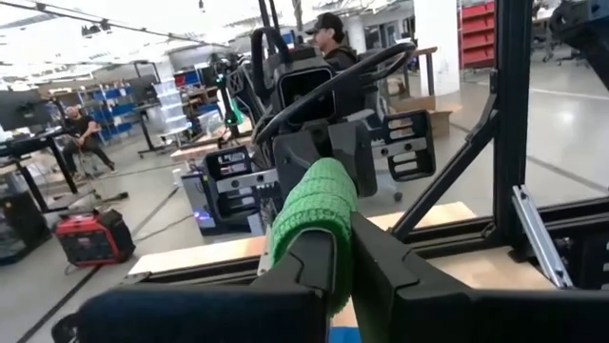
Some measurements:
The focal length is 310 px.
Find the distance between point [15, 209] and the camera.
~2.895 m.
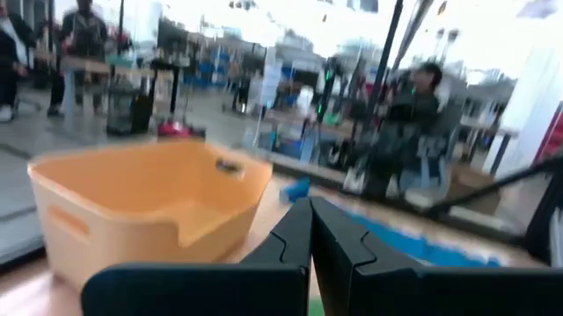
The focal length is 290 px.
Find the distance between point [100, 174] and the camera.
~0.376 m.
